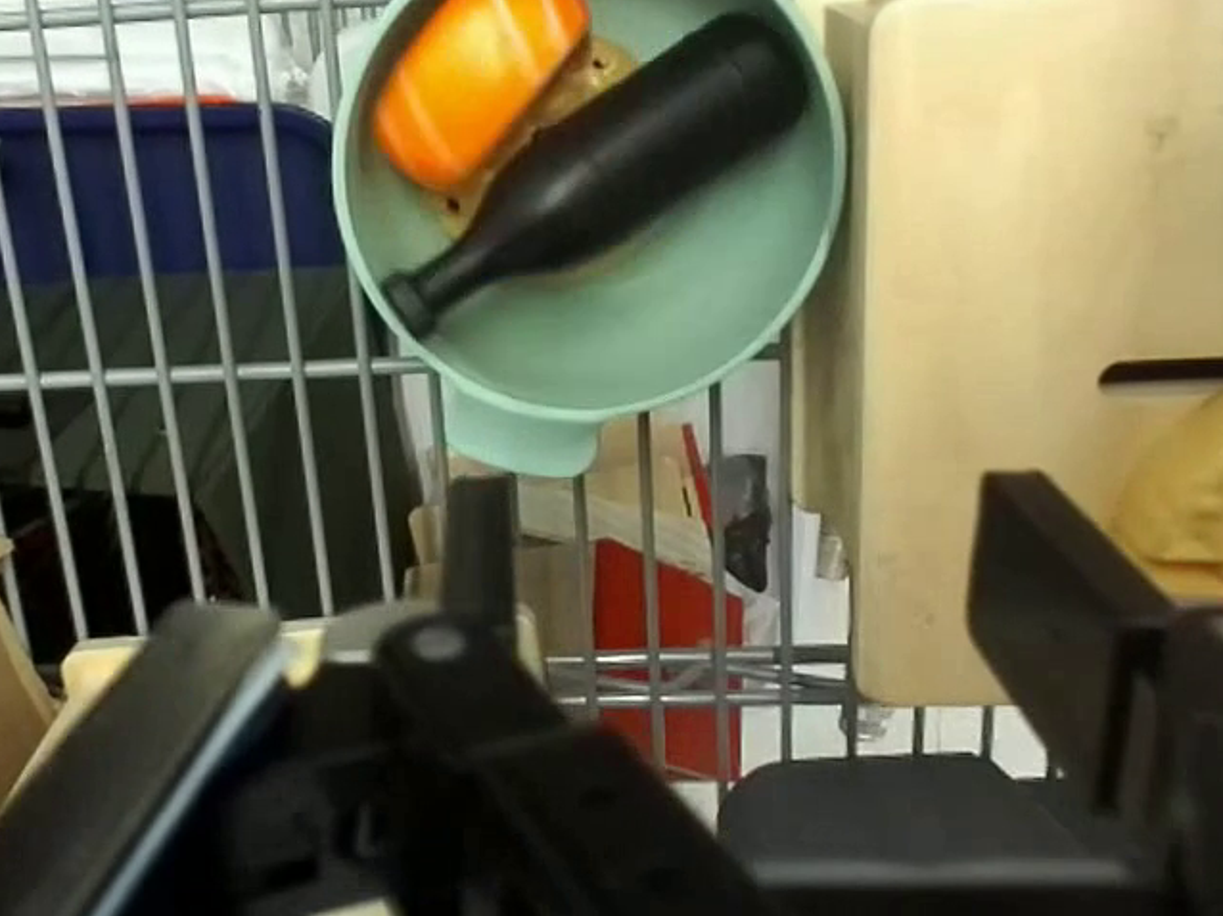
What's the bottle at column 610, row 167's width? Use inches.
1.3 in
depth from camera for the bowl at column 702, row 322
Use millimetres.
356 mm
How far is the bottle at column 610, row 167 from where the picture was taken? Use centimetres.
32.6 cm
